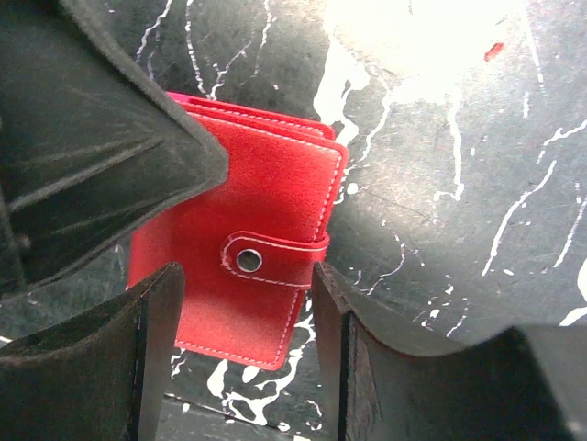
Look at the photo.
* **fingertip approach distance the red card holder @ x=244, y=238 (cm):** 1
